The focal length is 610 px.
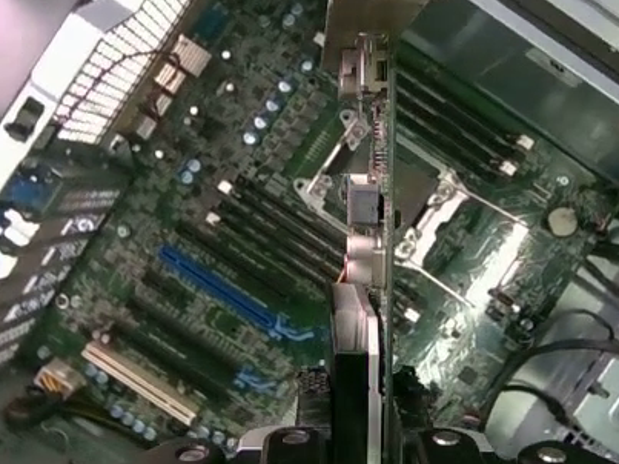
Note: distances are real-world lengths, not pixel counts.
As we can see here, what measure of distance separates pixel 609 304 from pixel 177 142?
1.053 feet

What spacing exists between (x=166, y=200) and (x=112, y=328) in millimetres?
95

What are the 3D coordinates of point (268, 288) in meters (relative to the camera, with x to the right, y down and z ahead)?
(-0.027, 0.037, 0.406)

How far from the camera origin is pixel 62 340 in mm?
422

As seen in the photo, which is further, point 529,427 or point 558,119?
point 529,427

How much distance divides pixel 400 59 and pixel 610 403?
24.5 cm

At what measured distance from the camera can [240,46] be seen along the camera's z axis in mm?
403

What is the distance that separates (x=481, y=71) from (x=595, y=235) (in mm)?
141

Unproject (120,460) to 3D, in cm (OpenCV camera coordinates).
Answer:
(-12.1, 14.7, 39.8)

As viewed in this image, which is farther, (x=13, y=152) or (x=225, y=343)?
(x=225, y=343)

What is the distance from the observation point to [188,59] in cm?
37.5

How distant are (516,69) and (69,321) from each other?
1.079ft

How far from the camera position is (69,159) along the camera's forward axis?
33.8 centimetres

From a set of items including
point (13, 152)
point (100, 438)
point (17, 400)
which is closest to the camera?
point (13, 152)

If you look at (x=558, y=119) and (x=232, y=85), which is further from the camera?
(x=232, y=85)

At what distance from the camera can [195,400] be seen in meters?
0.42

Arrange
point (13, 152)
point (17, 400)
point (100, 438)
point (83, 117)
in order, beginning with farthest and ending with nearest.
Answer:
1. point (100, 438)
2. point (17, 400)
3. point (83, 117)
4. point (13, 152)

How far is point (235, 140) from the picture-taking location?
408 mm

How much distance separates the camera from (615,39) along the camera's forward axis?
417 millimetres

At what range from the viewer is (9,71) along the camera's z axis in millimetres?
424

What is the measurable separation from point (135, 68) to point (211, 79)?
66 millimetres

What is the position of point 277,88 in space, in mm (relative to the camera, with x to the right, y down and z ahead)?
(-22, -96, 403)

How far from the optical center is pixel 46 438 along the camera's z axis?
0.38m
